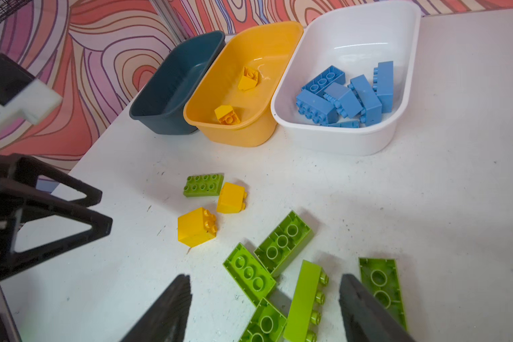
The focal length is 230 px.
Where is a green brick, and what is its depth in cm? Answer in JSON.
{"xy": [290, 235], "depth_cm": 25.0}
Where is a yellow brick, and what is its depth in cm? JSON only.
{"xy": [197, 224], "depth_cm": 29.2}
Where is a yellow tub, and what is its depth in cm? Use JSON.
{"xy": [262, 48], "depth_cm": 47.9}
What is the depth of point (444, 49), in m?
0.340
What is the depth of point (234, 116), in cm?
40.2
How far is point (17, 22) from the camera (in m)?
0.482
